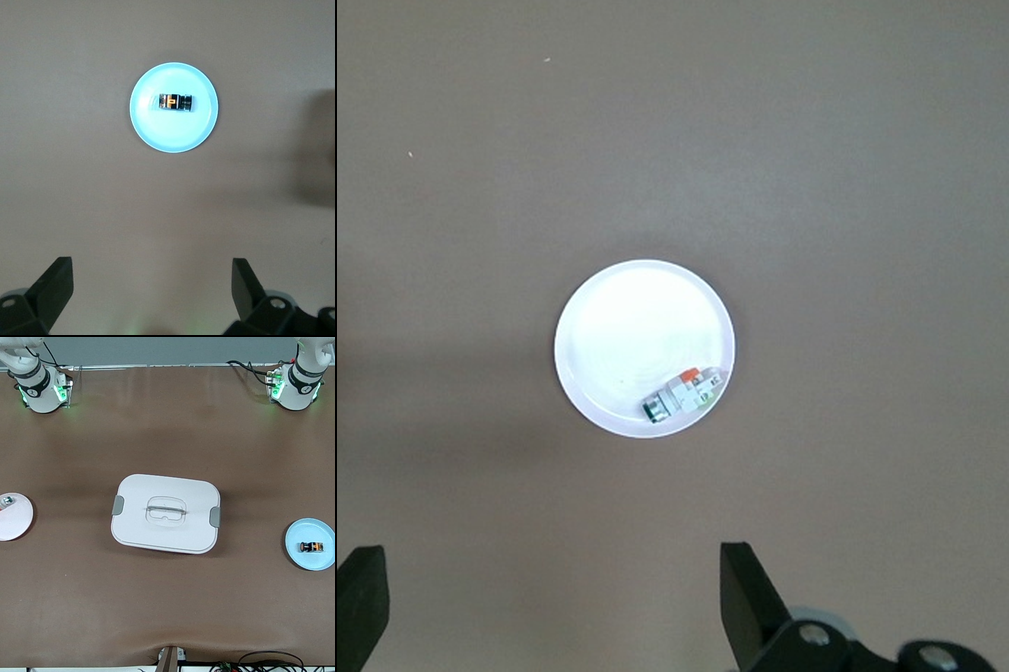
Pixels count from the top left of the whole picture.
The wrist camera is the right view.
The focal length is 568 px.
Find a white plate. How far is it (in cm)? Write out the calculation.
Pixel: (618, 338)
Edges: (553, 349), (734, 349)
Apparent span = 734 - 553 = 181 px
Real span ≈ 18.6 cm
Depth = focal length · real span / apparent span = 568 · 18.6 / 181 = 58.4 cm
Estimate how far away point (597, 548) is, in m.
0.63
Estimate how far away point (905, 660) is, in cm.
9.7
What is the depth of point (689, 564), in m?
0.63
